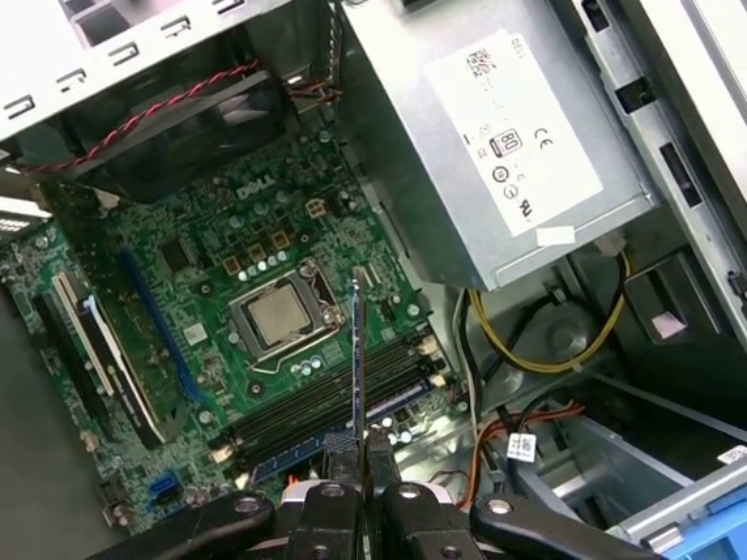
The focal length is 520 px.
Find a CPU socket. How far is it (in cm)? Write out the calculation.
Pixel: (291, 312)
Endpoints: (241, 337), (331, 291)
Size in the image = √((331 - 241)² + (337 - 291)²) = 101 px
Physical size ≈ 6.7 cm
Distance = focal length · physical size / size in the image = 520 · 6.7 / 101 = 34.5 cm
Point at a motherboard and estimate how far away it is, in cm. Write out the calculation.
Pixel: (187, 317)
Endpoints: (52, 378), (393, 250)
Size in the image = √((393 - 52)² + (378 - 250)²) = 364 px
Physical size ≈ 24.5 cm
Distance = focal length · physical size / size in the image = 520 · 24.5 / 364 = 35.0 cm
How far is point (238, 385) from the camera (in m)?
0.35
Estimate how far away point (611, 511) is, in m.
0.32
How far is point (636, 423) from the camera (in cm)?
27.4
